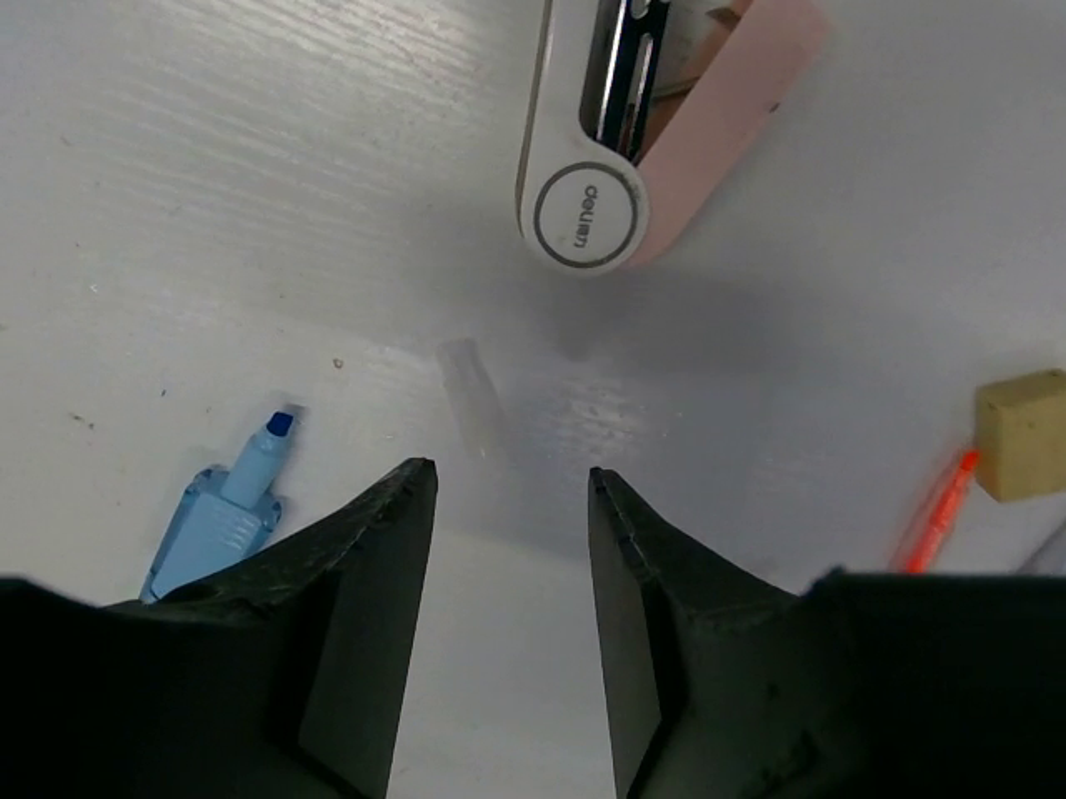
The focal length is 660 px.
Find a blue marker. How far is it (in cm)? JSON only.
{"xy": [227, 510], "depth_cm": 18.3}
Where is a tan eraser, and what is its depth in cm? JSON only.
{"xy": [1020, 438], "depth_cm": 17.4}
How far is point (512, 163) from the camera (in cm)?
15.1
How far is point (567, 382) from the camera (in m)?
0.177
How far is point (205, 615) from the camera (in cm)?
6.2
